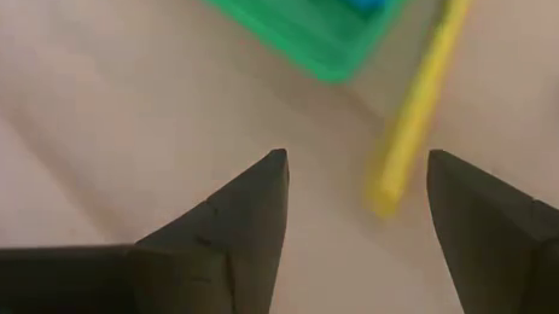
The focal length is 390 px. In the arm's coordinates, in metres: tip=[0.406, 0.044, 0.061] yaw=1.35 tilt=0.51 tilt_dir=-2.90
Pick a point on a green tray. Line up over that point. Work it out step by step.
Green tray: at (301, 19)
Going straight down, the gripper lands at: (384, 155)
Gap right in the image ≈ -0.040 m
Gap up in the image ≈ 0.066 m
Image right, in the arm's axes = (cos(yaw), sin(yaw)) = (cos(1.35), sin(1.35)) = (0.219, 0.976)
Image up, in the arm's axes = (-sin(yaw), cos(yaw)) = (-0.976, 0.219)
Move = gap right × image right + gap up × image up = -0.040 × (0.219, 0.976) + 0.066 × (-0.976, 0.219) = (-0.073, -0.025) m
New position = tip + move = (0.406, 0.044) + (-0.073, -0.025) = (0.333, 0.019) m
Distance to move = √((-0.073)² + (-0.025)²) = 0.077 m
Already lined up (within 0.02 m)? 0.077 ≥ 0.02, so no
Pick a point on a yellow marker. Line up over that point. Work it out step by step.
Yellow marker: at (406, 133)
Going straight down, the gripper lands at: (384, 155)
Gap right in the image ≈ 0.010 m
Gap up in the image ≈ 0.010 m
Image right, in the arm's axes = (cos(yaw), sin(yaw)) = (cos(1.35), sin(1.35)) = (0.219, 0.976)
Image up, in the arm's axes = (-sin(yaw), cos(yaw)) = (-0.976, 0.219)
Move = gap right × image right + gap up × image up = 0.010 × (0.219, 0.976) + 0.010 × (-0.976, 0.219) = (-0.008, 0.012) m
New position = tip + move = (0.406, 0.044) + (-0.008, 0.012) = (0.398, 0.056) m
Distance to move = √((-0.008)² + 0.012²) = 0.014 m
Already lined up (within 0.02 m)? 0.014 < 0.02, so yes
